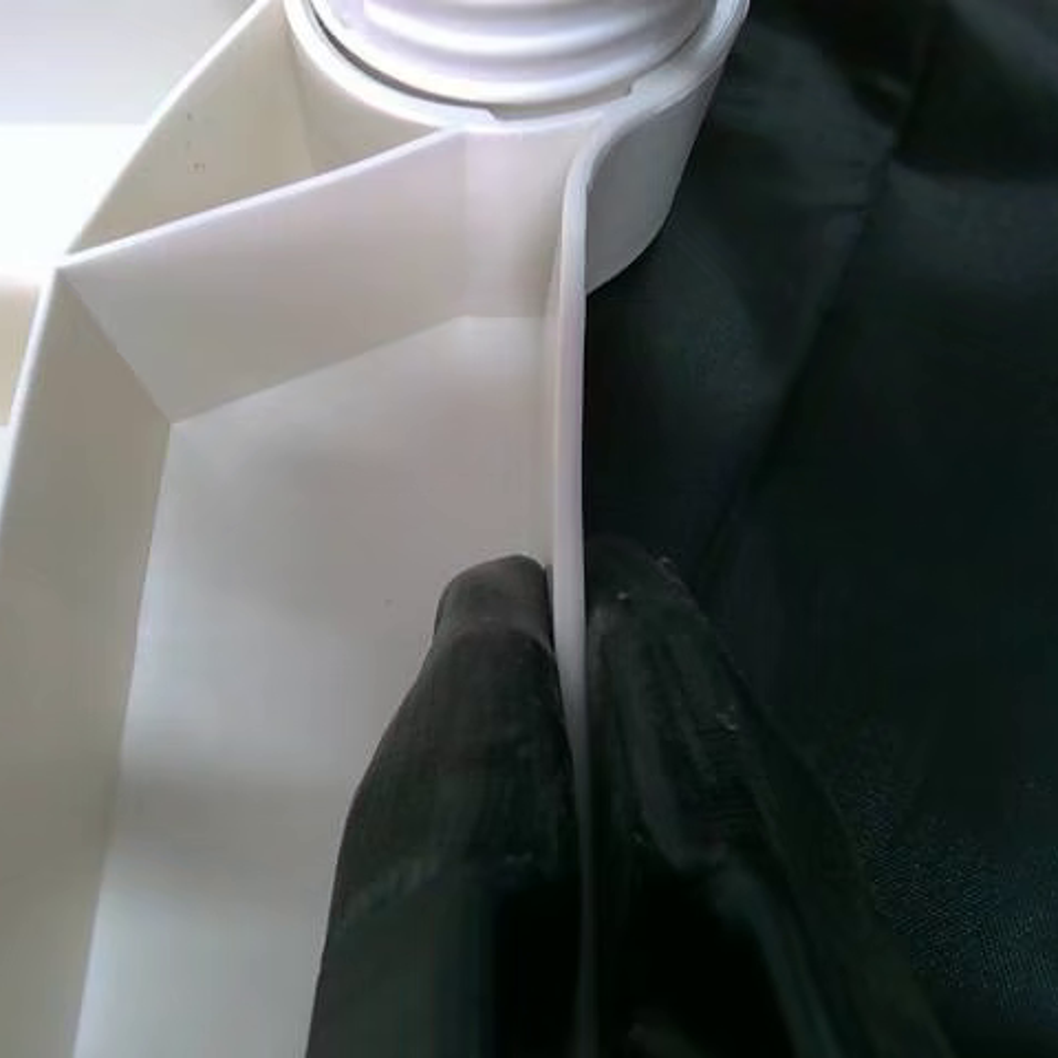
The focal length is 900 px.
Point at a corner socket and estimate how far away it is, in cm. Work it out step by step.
Position in the image: (514, 54)
Edge pixels: (349, 54), (671, 54)
Span in pixels = 671 - 349 = 322 px
Actual span ≈ 4.5 cm
Depth = focal length * actual span / span in pixels = 900 * 4.5 / 322 = 12.6 cm
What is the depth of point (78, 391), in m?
0.119
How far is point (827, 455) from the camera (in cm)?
13.8
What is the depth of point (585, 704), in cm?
7.2
